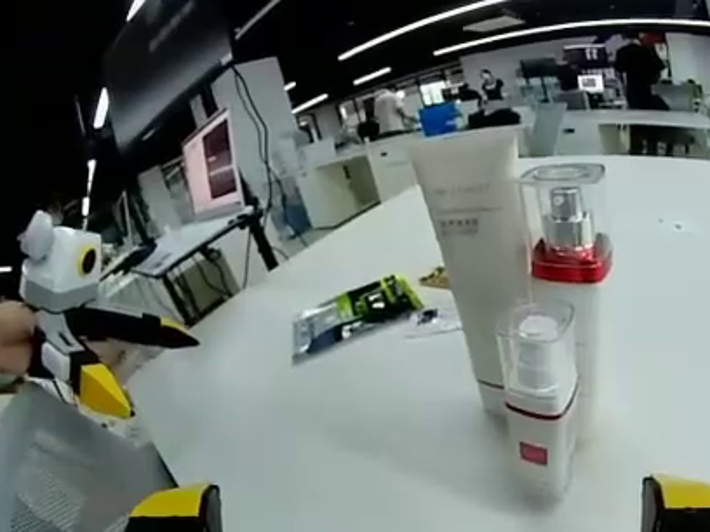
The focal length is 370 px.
From the red-collared pump bottle located at (564, 282) to the white tube located at (467, 265) it is 5.8 cm.
Of the pair the white tube located at (467, 265) and the red-collared pump bottle located at (564, 282), the one farther out is the white tube.
Comparing the spot at pixel (294, 167) and the spot at pixel (512, 397), the smaller distance from the camera belongs to the spot at pixel (512, 397).
The spot at pixel (705, 275) appears at a camera distance of 26.4 cm.
The spot at pixel (547, 47) appears at a camera distance of 415.7 cm.
